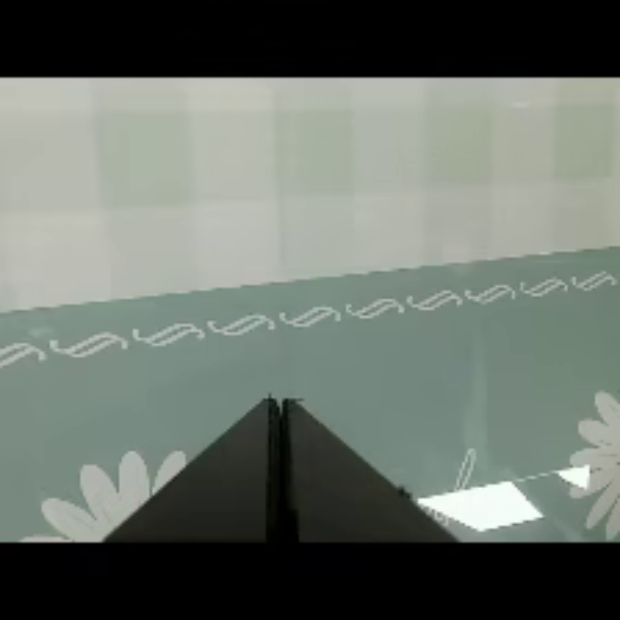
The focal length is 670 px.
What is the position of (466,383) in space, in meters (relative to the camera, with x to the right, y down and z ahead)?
(0.097, 0.034, 0.362)

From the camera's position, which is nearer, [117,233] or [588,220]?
[117,233]

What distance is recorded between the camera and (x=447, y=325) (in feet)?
1.150

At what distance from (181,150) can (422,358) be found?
6.36 inches

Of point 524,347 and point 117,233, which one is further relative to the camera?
point 524,347

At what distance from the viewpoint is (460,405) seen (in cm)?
36.4

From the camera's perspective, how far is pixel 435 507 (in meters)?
0.372

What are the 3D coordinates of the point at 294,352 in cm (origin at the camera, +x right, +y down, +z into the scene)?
(0.3, 1.6, 32.4)

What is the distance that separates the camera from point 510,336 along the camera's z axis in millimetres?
366

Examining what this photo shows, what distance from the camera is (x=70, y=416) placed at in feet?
0.960

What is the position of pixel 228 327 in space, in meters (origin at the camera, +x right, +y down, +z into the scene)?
(-0.028, 0.003, 0.310)

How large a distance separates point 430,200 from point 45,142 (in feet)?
0.594

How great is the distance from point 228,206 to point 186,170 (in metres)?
0.024

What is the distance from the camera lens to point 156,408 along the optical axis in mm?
305

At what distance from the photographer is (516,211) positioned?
35.1cm

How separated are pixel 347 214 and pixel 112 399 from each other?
0.457 feet

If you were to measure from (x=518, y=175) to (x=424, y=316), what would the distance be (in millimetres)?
89

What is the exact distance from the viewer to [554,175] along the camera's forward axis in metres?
0.355

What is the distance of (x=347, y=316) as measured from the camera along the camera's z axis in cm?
32.9

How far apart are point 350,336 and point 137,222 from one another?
118 mm
